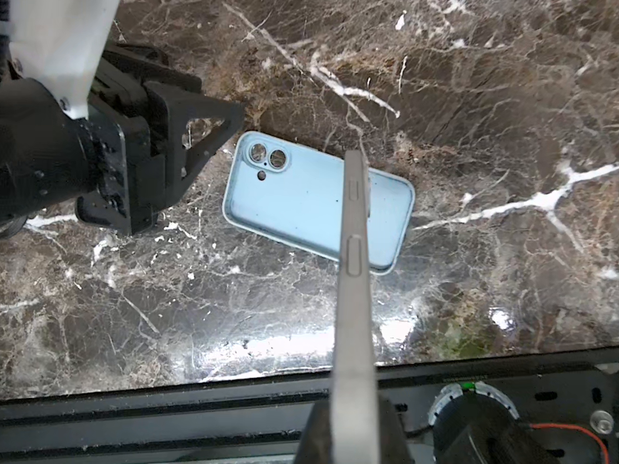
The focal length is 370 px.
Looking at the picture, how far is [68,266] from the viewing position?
1.218 feet

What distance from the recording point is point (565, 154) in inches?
9.97

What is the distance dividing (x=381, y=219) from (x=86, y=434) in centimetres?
32.7

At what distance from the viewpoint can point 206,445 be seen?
1.141 ft

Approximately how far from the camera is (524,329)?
272 mm

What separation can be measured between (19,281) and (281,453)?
0.283 m

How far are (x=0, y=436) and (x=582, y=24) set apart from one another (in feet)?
1.991

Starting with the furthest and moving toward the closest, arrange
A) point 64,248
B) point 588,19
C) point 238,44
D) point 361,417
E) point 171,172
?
point 64,248
point 238,44
point 588,19
point 171,172
point 361,417

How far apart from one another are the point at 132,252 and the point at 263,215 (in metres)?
0.126

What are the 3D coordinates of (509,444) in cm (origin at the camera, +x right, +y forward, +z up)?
(9.4, 17.0, -9.3)

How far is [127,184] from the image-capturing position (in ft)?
0.622

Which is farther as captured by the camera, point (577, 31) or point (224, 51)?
point (224, 51)

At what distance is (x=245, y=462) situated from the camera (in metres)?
0.336

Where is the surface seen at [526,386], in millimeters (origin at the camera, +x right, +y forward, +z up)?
(159, 260, -105)

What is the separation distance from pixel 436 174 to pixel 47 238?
13.89 inches

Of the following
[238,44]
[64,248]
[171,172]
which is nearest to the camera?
[171,172]

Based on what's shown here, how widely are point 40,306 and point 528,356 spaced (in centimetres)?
42.8

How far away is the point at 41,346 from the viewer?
38.5 cm

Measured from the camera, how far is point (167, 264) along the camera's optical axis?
0.345 meters

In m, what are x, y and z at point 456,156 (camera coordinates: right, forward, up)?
(0.115, 0.274, 0.055)

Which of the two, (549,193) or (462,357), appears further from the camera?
(462,357)

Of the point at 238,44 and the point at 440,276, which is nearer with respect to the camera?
the point at 440,276

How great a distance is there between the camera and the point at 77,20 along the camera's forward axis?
169 mm
